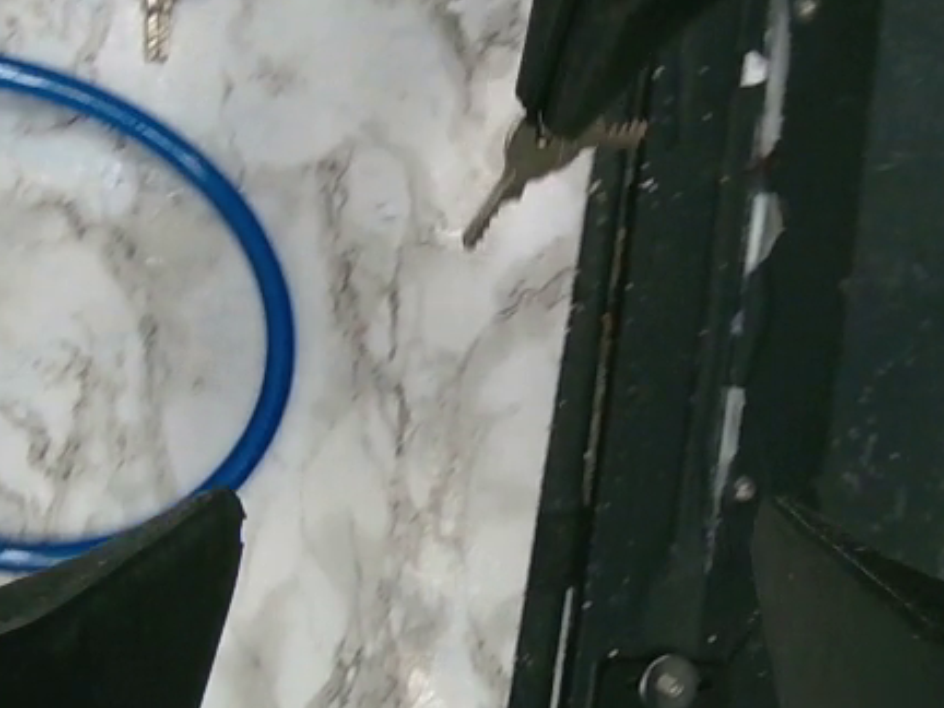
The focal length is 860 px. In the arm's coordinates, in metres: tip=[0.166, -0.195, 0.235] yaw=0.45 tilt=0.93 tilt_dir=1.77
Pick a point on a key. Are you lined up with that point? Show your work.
Key: pixel (534, 156)
Spot straight below the gripper: (350, 463)
Gap right in the picture ≈ 0.016 m
Gap up in the picture ≈ 0.072 m
Picture right, in the arm's axes = (cos(yaw), sin(yaw)) = (cos(0.45), sin(0.45)) = (0.900, 0.435)
Picture up, in the arm's axes = (-sin(yaw), cos(yaw)) = (-0.435, 0.900)
Move = gap right × picture right + gap up × picture up = 0.016 × (0.900, 0.435) + 0.072 × (-0.435, 0.900) = (-0.017, 0.072) m
Goal = tip + move = (0.166, -0.195) + (-0.017, 0.072) = (0.149, -0.123) m
Distance to move = √((-0.017)² + 0.072²) = 0.074 m
Lined up (within 0.02 m)? 0.074 ≥ 0.02, so no
